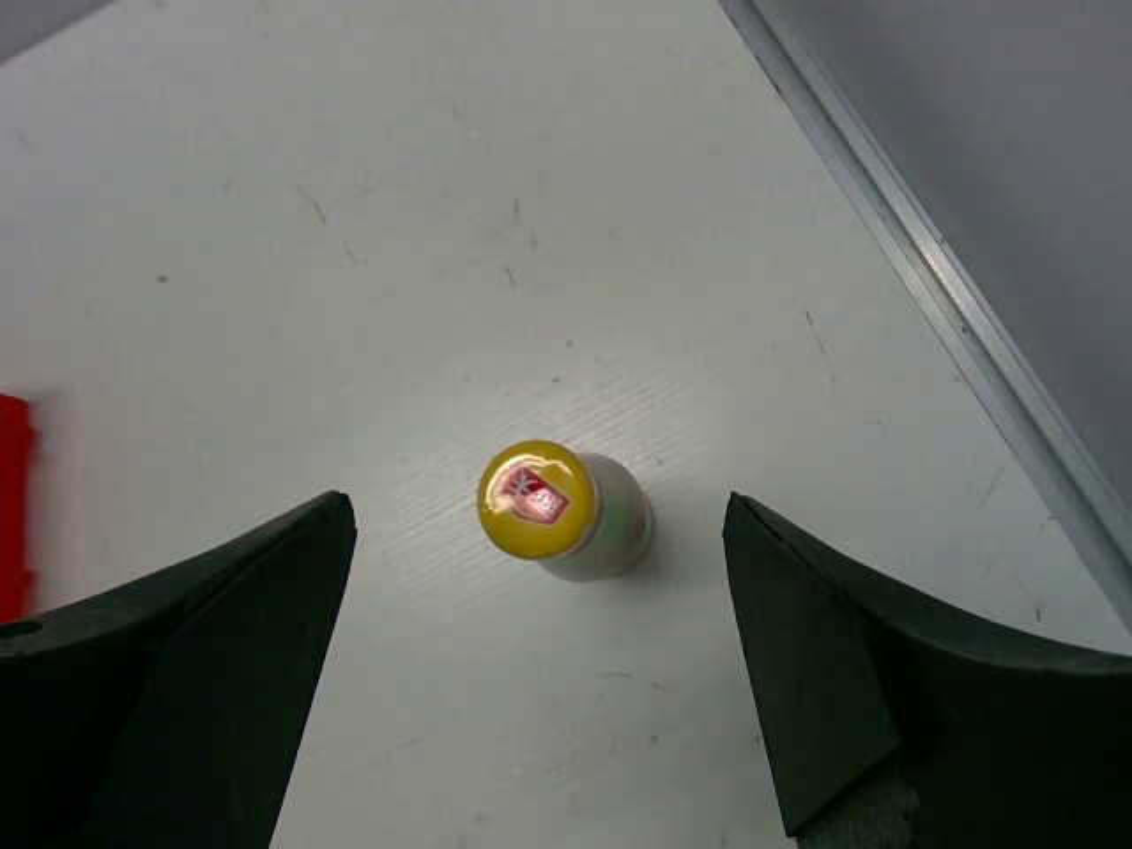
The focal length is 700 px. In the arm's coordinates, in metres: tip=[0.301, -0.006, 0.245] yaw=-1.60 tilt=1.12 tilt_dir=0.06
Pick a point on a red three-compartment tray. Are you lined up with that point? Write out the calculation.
Red three-compartment tray: pixel (18, 437)
Spot straight below the gripper: (568, 528)
Offset right in the picture ~ -0.373 m
Offset up in the picture ~ 0.072 m
Picture right, in the arm's axes = (cos(yaw), sin(yaw)) = (cos(-1.60), sin(-1.60)) = (-0.029, -1.000)
Picture up, in the arm's axes = (-sin(yaw), cos(yaw)) = (1.000, -0.029)
Move = offset right * picture right + offset up * picture up = -0.373 * (-0.029, -1.000) + 0.072 * (1.000, -0.029) = (0.083, 0.371) m
Goal = tip + move = (0.301, -0.006) + (0.083, 0.371) = (0.384, 0.365) m
Distance to move = sqrt(0.083**2 + 0.371**2) = 0.380 m
Lined up (within 0.02 m)? 0.380 >= 0.02, so no
